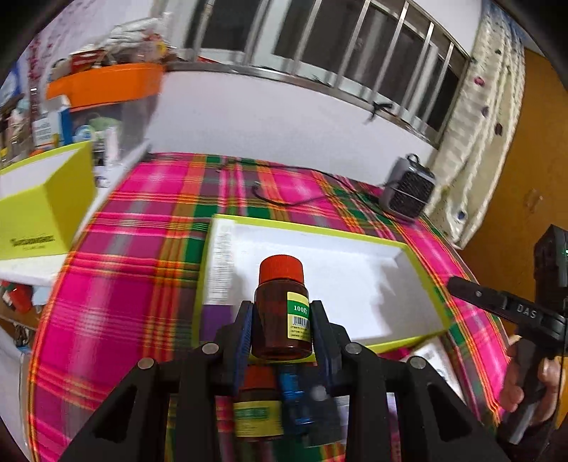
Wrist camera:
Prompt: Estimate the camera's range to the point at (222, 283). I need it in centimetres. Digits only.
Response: 16.7

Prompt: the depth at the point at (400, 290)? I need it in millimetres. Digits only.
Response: 267

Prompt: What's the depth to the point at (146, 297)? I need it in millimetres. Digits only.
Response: 175

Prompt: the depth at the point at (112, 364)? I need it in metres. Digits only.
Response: 0.119

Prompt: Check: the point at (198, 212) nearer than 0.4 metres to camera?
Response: yes

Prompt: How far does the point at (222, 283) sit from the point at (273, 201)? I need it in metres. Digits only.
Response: 0.205

